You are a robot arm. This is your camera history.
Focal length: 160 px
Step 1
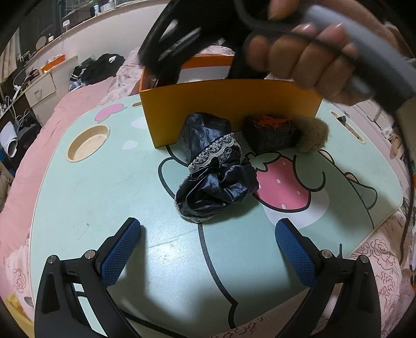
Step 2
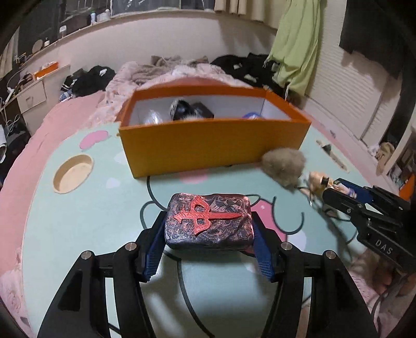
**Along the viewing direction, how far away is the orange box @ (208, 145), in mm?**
Roughly 166 mm

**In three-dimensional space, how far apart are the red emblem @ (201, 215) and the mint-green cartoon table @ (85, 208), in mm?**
Roughly 141 mm

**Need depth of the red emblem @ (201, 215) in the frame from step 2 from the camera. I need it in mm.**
Roughly 103 mm

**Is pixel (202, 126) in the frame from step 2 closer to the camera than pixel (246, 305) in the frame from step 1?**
No

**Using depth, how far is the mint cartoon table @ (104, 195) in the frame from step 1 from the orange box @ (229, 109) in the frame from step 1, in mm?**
Roughly 155 mm

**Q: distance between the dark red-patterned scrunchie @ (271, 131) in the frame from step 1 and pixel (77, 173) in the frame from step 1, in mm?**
Roughly 229 mm

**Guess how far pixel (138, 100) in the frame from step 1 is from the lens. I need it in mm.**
Roughly 250 mm

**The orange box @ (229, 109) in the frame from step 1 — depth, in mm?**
Roughly 157 mm

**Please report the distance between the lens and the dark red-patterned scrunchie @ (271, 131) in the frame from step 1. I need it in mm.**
Roughly 148 mm

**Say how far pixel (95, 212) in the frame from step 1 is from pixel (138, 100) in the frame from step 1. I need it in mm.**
Roughly 217 mm

